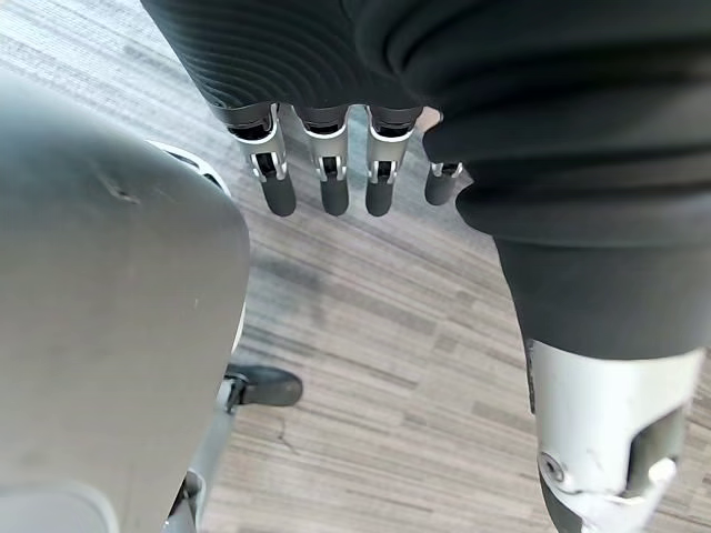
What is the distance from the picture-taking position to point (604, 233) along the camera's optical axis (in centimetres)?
5.2

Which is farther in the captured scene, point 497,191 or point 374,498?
point 374,498

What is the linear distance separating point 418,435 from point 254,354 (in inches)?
13.90

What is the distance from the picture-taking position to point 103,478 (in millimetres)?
106

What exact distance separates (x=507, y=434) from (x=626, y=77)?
788 mm

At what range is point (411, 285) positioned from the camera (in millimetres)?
603

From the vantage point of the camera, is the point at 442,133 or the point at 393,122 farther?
the point at 393,122

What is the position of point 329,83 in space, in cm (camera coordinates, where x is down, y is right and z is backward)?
(-5.0, -0.9, -8.7)

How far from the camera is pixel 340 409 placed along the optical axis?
0.620 metres

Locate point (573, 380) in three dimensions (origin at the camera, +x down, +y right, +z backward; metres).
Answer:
(0.021, 0.041, -0.067)

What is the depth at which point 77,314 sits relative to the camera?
9.1 centimetres

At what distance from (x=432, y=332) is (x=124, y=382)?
1.842 feet

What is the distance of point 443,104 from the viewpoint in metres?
0.062

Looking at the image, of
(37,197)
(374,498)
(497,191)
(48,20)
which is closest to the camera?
(497,191)

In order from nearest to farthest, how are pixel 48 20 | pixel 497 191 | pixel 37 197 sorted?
pixel 497 191 < pixel 37 197 < pixel 48 20

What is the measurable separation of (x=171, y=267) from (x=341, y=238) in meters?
0.449

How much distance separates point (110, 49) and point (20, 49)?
12.1 centimetres

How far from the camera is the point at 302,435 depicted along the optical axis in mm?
616

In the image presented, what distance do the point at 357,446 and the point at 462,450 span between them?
220 mm

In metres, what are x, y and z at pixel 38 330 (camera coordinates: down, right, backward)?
(0.013, -0.081, -0.083)

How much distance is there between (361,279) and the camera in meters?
0.583

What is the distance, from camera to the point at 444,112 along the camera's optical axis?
64 millimetres

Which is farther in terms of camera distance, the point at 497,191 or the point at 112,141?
the point at 112,141
